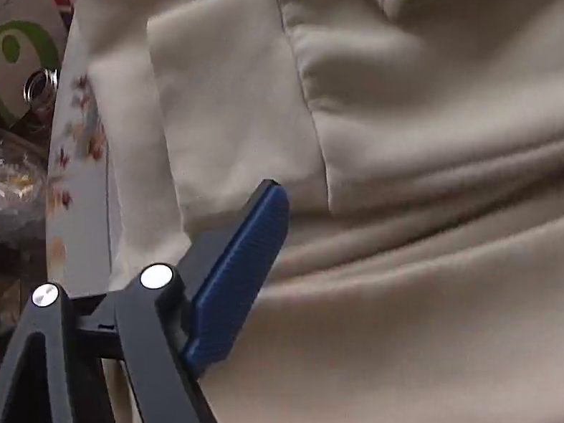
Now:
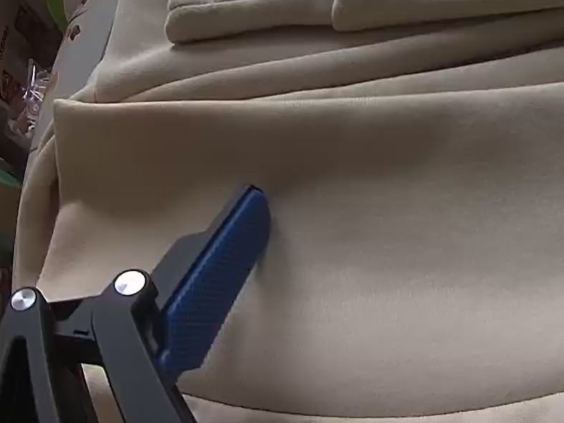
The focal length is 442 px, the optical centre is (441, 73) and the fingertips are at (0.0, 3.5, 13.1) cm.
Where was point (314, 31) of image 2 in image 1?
[315, 217]
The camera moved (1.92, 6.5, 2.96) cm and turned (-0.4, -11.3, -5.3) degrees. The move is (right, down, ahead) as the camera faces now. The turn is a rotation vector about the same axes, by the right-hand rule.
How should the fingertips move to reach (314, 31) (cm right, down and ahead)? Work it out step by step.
Same point in image 1: (315, 217)
Lens distortion: large, but it mostly cancels out here
With the camera's turn undone = (315, 217) rotated by (0.4, 11.3, 5.3) degrees = (393, 200)
Shift in y = 200 - 31 = 169 px
Pixels from centre = 200 - 73 = 127 px
Depth = (focal length × move down - pixels from centre × move ahead) / shift = (442 × 6.5 - 127 × 2.96) / 169 = (2873 - 375.92) / 169 = 2497.08 / 169 = 14.8 cm
Right of the camera = (x - centre x) × depth / focal length = (314 - 441) × 14.8 / 442 = -4.3 cm
Down from the camera = (y - centre y) × depth / focal length = (31 - 73) × 14.8 / 442 = -1.4 cm
Offset = (right, down, depth) - fingertips = (-4.3, -1.4, 14.8) - (0.0, 3.5, 13.1) = (-4.3, -4.9, 1.7) cm
Would the fingertips close on that exact spot? no
